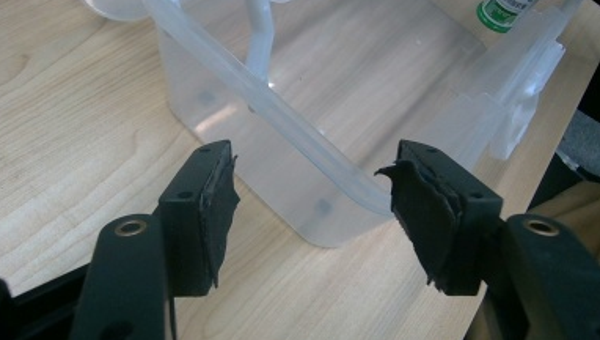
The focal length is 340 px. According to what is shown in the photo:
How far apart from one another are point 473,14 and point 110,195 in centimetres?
41.6

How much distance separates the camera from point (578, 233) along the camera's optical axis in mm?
326

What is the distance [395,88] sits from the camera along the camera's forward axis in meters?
0.311

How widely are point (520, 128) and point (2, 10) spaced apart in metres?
0.392

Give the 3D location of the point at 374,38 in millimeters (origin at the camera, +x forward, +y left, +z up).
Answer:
(333, -72, 127)

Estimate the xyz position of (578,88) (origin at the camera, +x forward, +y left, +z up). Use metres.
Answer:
(0.388, -0.311, 0.090)

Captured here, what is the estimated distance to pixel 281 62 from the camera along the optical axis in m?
0.290

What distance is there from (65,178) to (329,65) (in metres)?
0.220

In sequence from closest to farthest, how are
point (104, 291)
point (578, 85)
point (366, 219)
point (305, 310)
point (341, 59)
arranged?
1. point (104, 291)
2. point (366, 219)
3. point (305, 310)
4. point (341, 59)
5. point (578, 85)

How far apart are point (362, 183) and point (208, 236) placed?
0.259 ft

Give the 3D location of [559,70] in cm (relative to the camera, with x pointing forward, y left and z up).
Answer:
(39.4, -29.5, 11.3)

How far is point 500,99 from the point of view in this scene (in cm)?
20.2

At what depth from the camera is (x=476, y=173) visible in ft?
0.971

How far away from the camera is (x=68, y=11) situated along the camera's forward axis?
25.7 centimetres

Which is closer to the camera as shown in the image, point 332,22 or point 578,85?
point 332,22

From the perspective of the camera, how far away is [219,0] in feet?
0.990

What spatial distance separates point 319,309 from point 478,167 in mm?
188

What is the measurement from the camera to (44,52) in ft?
0.780

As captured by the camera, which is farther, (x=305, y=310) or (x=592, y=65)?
(x=592, y=65)

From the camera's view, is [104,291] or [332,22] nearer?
[104,291]

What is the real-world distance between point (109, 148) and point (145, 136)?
0.079ft

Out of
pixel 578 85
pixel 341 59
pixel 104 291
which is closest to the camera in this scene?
pixel 104 291

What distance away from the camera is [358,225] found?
0.621 feet
